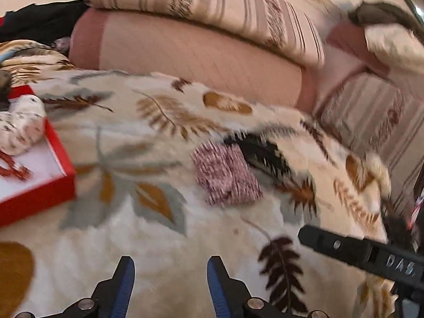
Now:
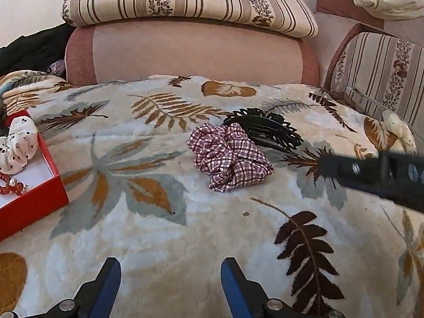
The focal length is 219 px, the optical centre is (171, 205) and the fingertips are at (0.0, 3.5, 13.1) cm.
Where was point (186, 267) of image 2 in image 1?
[187, 273]
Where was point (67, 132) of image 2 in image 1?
[72, 120]
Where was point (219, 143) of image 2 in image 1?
[220, 162]
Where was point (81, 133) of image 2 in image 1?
[86, 123]
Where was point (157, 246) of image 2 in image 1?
[162, 253]
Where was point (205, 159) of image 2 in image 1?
[207, 175]
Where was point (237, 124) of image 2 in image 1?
[237, 147]
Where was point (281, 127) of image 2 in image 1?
[274, 156]
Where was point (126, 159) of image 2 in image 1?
[131, 160]
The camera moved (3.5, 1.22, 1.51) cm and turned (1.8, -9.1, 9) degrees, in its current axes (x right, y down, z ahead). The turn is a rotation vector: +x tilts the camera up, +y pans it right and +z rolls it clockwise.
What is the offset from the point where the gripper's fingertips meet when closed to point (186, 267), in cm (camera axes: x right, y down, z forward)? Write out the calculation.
Match in image 1: (187, 273)
Lens distortion: small
With the camera's turn undone = (187, 273) rotated by (-1.8, 9.1, -9) degrees = (234, 276)
Shift in x = 234 - 186 = 48 px
Pixels from centre = 234 - 171 = 63 px
Depth = (focal length * move right - pixels from centre * move ahead) / shift = (219 * 3.5 - 63 * 1.51) / 48 = (766.5 - 95.13) / 48 = 671.37 / 48 = 14.0 cm
Right of the camera = (x - centre x) * depth / focal length = (186 - 171) * 14.0 / 219 = 1.0 cm
Down from the camera = (y - centre y) * depth / focal length = (267 - 205) * 14.0 / 219 = 4.0 cm
Offset = (right, down, depth) - fingertips = (1.0, 4.0, 14.0) - (0.0, 3.5, 13.1) = (1.0, 0.5, 0.9) cm
Between the fingers? maybe
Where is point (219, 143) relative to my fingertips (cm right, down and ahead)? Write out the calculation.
Match in image 1: (220, 162)
Lens distortion: small
With the camera's turn undone = (220, 162) rotated by (-1.8, 9.1, -9) degrees = (250, 157)
Shift in x = 250 - 219 = 31 px
Pixels from centre = 250 - 171 = 79 px
Depth = (focal length * move right - pixels from centre * move ahead) / shift = (219 * 3.5 - 79 * 1.51) / 31 = (766.5 - 119.29) / 31 = 647.21 / 31 = 20.9 cm
Right of the camera: about 4.8 cm
Down from the camera: about -6.3 cm
Offset = (right, down, depth) - fingertips = (4.8, -6.3, 20.9) - (0.0, 3.5, 13.1) = (4.8, -9.8, 7.8) cm
Between the fingers? no
